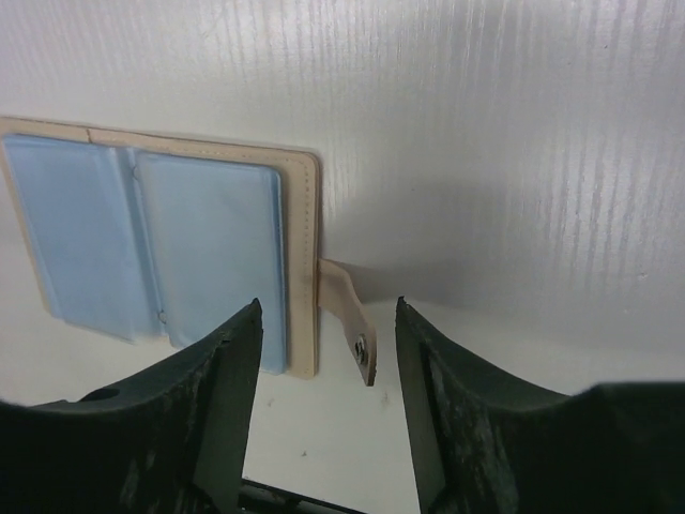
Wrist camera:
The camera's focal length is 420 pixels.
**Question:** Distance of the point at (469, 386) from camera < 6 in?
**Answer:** Yes

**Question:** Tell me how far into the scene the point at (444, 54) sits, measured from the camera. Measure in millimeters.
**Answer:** 124 mm

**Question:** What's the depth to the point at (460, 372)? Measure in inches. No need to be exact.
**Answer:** 3 in

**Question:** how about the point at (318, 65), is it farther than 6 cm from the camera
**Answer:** Yes

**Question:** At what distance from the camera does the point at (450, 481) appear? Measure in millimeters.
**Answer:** 72 mm

